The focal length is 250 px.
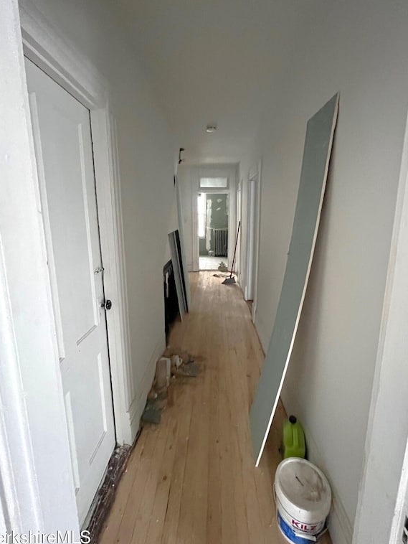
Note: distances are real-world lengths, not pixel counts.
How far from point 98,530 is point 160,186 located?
252 centimetres

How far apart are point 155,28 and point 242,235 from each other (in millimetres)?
3954

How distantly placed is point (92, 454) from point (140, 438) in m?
0.48

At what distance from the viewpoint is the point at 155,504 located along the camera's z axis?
1.42 metres

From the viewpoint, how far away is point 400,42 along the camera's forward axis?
2.49 ft

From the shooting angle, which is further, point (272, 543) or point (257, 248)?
point (257, 248)

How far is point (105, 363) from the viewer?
5.05 ft

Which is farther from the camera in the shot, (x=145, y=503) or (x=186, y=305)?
(x=186, y=305)

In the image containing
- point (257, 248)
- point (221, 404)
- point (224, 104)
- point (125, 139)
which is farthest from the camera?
point (257, 248)

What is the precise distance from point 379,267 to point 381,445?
1.95 ft

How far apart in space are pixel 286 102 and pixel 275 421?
8.39ft

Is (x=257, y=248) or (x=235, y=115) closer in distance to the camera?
(x=235, y=115)

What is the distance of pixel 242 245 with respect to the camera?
5070mm

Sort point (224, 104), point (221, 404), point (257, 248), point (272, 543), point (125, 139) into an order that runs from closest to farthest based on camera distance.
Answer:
point (272, 543)
point (125, 139)
point (221, 404)
point (224, 104)
point (257, 248)

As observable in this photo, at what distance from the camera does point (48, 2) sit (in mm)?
848

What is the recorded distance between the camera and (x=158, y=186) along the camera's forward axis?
8.36 feet

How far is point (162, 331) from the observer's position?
110 inches

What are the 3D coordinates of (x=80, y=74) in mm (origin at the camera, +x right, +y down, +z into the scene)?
(-534, -860, 1064)

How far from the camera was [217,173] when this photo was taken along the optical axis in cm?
611

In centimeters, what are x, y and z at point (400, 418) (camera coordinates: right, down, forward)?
(37, 28, 48)

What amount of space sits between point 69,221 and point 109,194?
325 mm

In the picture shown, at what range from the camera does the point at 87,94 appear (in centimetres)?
115

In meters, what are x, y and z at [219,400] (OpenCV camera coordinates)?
(0.13, 1.06, 2.16)
